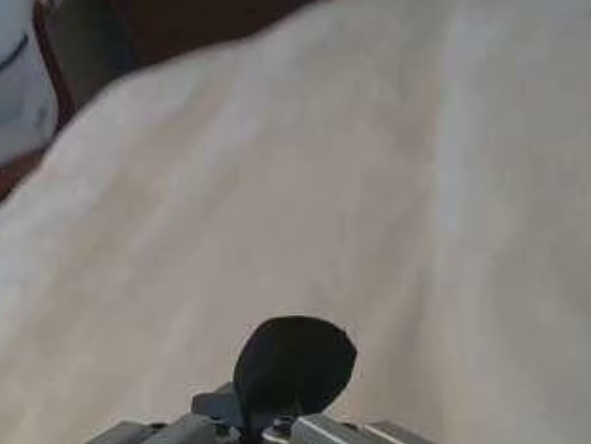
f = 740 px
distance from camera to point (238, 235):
57 centimetres.
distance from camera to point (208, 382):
42 centimetres.
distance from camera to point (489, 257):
41 centimetres.
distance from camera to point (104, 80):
298 centimetres.
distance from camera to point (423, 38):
81 centimetres.
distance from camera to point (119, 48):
312 centimetres.
